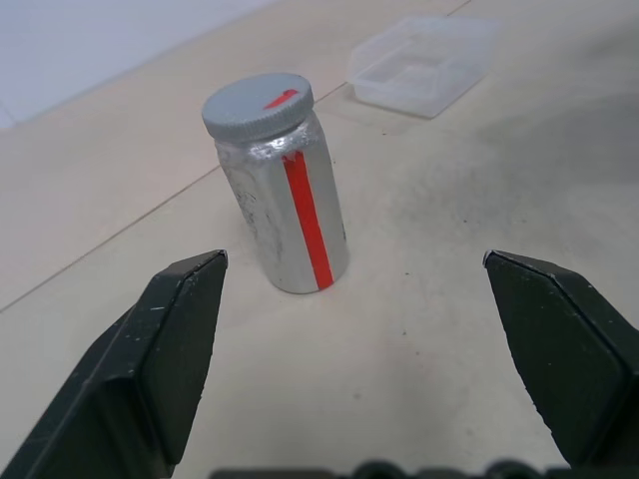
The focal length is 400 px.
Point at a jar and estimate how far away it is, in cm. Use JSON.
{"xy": [287, 210], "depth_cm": 18.3}
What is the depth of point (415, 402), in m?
0.17
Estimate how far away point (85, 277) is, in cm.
27.3
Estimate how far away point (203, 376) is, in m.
0.08
